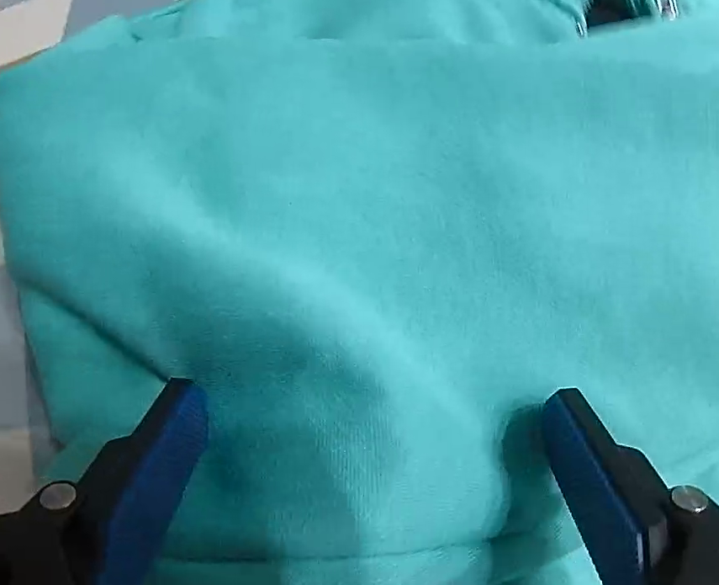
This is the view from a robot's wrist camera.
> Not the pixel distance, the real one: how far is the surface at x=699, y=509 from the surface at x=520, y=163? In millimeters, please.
96
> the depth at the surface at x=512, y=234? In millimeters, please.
125
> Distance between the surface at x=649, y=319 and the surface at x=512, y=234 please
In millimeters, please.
44
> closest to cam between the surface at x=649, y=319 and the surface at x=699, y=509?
surface at x=699, y=509
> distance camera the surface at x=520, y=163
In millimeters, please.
130
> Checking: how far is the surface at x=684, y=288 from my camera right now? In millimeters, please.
122
